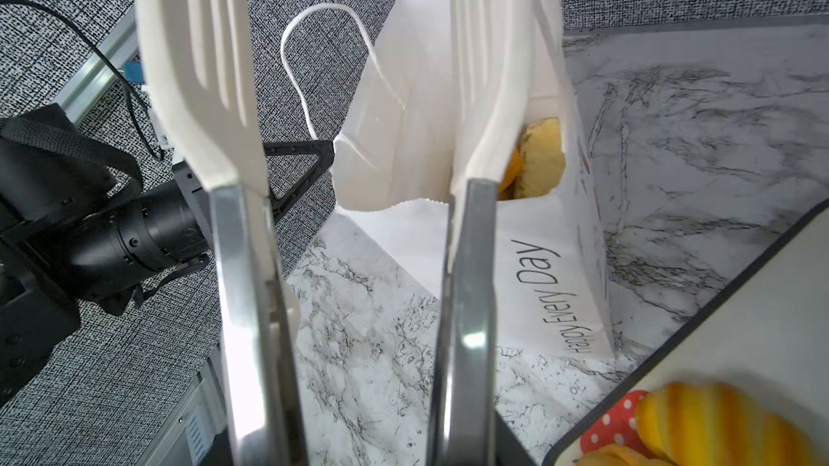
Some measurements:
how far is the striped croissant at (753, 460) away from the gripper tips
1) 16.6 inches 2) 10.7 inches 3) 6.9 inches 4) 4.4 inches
2)
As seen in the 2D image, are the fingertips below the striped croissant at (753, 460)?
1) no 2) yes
1)
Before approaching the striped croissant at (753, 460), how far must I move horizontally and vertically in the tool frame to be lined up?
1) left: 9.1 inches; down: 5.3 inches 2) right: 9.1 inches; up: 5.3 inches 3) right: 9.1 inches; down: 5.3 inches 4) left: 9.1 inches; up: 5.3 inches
3)
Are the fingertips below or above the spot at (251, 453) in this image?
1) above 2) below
1)
